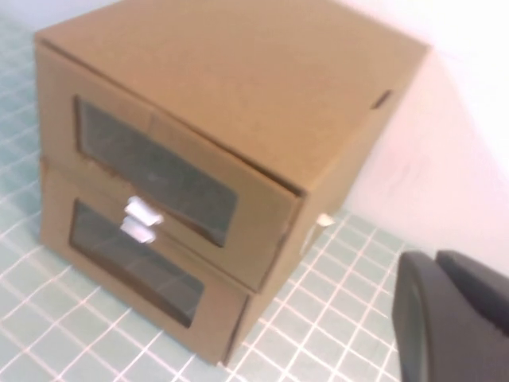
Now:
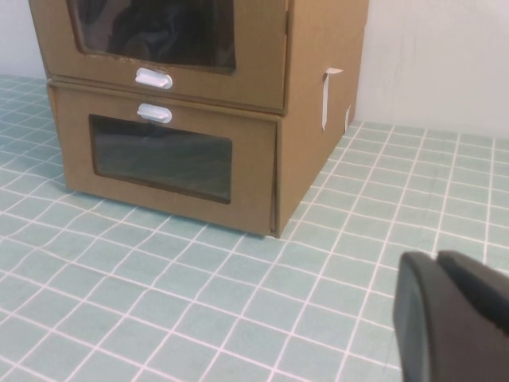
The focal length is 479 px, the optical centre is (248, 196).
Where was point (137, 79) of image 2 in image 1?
[128, 208]
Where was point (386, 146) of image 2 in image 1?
[358, 260]
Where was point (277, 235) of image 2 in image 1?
[225, 364]
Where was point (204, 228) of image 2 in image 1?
[159, 335]
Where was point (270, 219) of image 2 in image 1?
[222, 355]
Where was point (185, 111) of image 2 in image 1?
[168, 246]
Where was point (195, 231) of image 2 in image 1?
[150, 337]
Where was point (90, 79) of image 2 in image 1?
[83, 178]
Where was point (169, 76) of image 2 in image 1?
[160, 216]
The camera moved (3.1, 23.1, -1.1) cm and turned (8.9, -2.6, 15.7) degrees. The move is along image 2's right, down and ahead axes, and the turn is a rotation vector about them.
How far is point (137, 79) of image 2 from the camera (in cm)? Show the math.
Match in image 1: (128, 208)
Lens distortion: small
Without the rotation = (128, 208) rotated by (-8.9, 2.6, -15.7) degrees = (166, 312)
Parallax in y = 312 − 79 = 233 px
Pixels from centre = 312 − 196 = 116 px
Depth = (focal length × move down − pixels from centre × move ahead) / parallax = (479 × 23.1 − 116 × (-1.1)) / 233 = (11064.9 − (-127.6)) / 233 = 11192.5 / 233 = 48.0 cm
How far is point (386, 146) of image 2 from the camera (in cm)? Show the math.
Match in image 1: (358, 260)
Lens distortion: small
Without the rotation = (358, 260) rotated by (-8.9, 2.6, -15.7) degrees = (409, 301)
Parallax in y = 301 − 146 = 155 px
Pixels from centre = 301 − 196 = 105 px
Depth = (focal length × move down − pixels from centre × move ahead) / parallax = (479 × 23.1 − 105 × (-1.1)) / 155 = (11064.9 − (-115.5)) / 155 = 11180.4 / 155 = 72.1 cm
